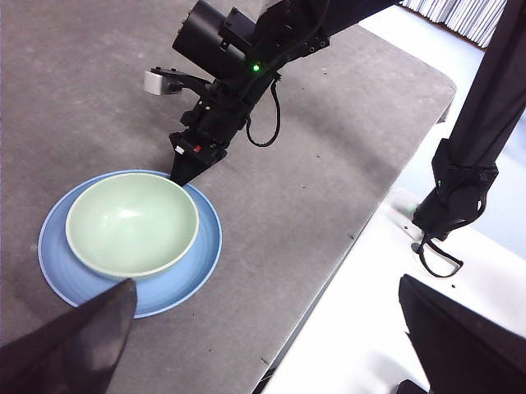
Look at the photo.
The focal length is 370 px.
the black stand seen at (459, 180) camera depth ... 48.3cm
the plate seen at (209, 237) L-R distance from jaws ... left: 7.7cm
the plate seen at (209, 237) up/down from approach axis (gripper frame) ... down: 14.1cm
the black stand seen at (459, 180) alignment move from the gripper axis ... right: 24.4cm and down: 7.8cm
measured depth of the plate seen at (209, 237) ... 47.1cm
